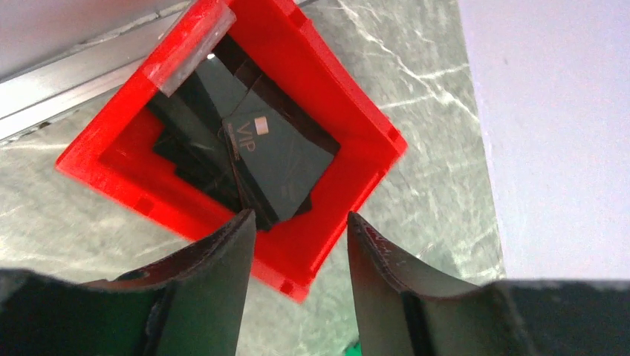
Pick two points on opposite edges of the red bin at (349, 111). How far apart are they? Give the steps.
Actual size ≈ 11.9 cm
Opposite edges: (178, 233), (316, 31)
Size in pixels = √((316 − 178)² + (233 − 31)²) = 245 px
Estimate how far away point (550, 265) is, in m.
0.405
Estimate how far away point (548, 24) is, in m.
0.264
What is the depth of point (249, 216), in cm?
13.4
